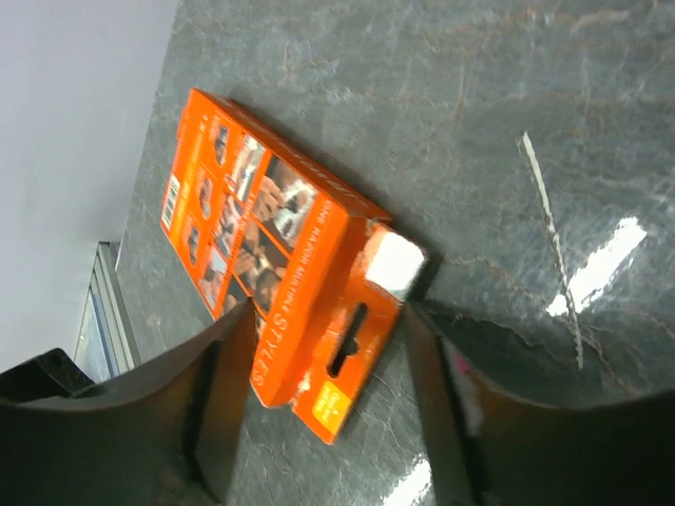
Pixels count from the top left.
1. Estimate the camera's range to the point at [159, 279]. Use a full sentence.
In camera coordinates, the point at [159, 279] has a depth of 36.3 cm.
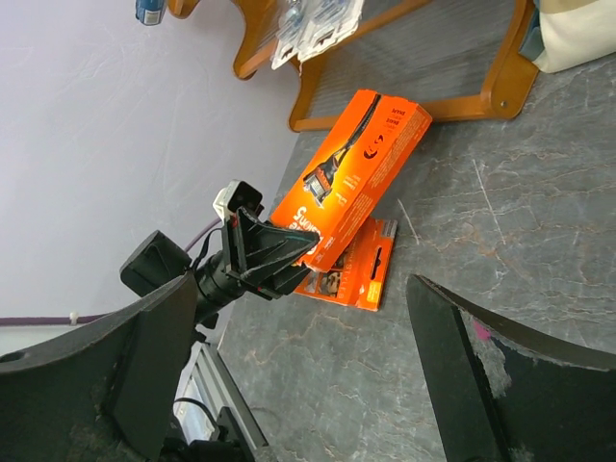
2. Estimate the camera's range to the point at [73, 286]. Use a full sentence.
In camera coordinates, the point at [73, 286] has a depth of 66.4 cm.
